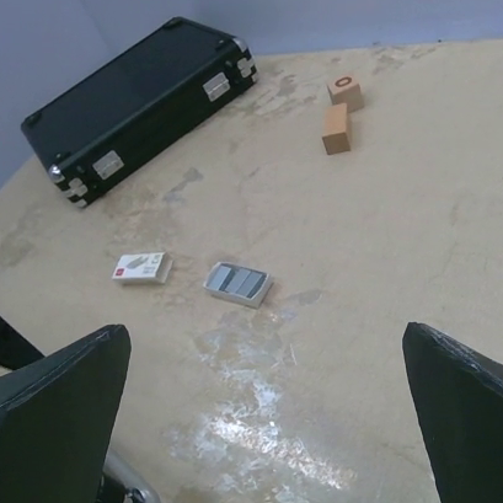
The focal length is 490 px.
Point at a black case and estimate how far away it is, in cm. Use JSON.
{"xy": [103, 128], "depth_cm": 58.5}
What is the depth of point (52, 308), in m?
0.51
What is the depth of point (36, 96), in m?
0.78
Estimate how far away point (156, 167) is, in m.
0.60
